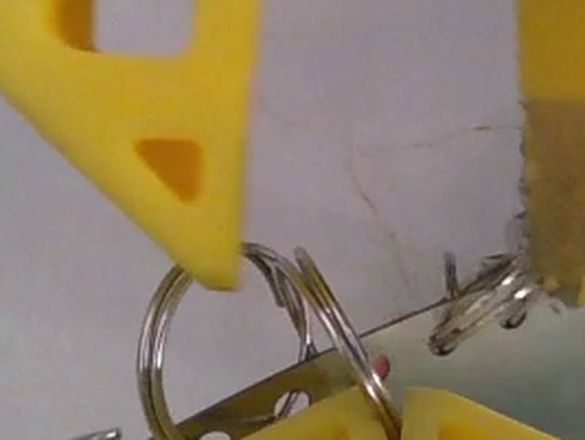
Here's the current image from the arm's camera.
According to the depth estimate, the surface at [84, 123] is 0.07 meters from the camera.
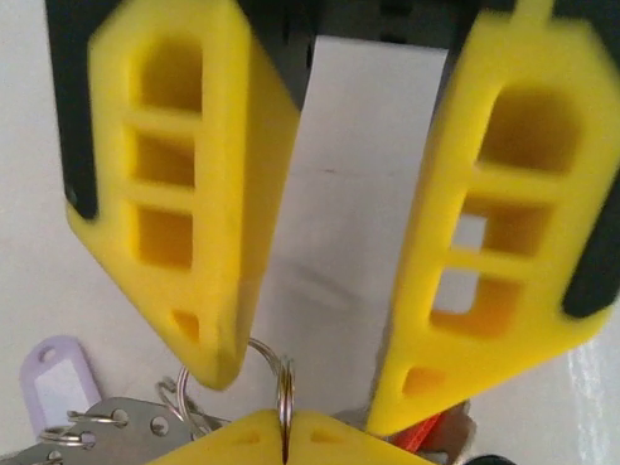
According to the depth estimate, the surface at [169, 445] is 0.10 meters from the camera.
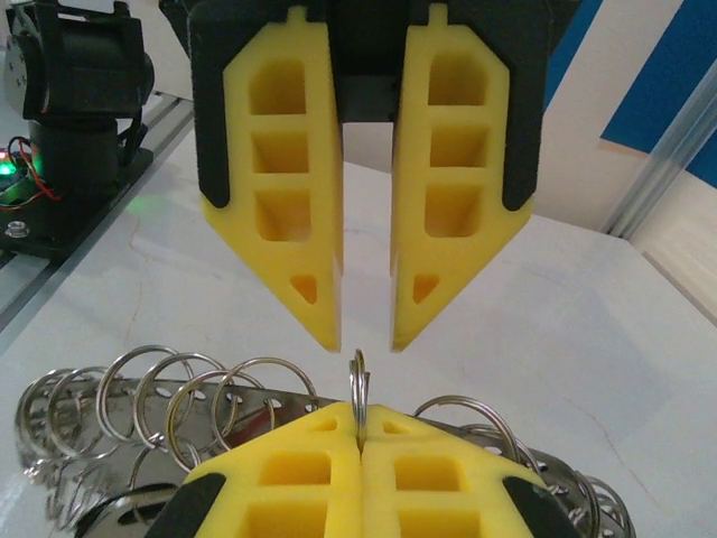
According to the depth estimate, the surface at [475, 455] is 0.07 meters from the camera.
